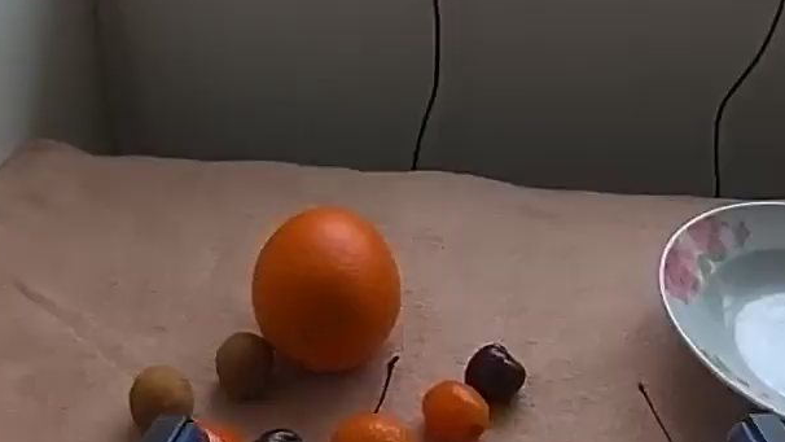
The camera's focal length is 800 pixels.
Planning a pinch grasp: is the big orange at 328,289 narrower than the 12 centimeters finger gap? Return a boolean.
True
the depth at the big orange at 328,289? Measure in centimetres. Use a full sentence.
From the viewpoint of this photo, the big orange at 328,289 is 31.4 centimeters away.
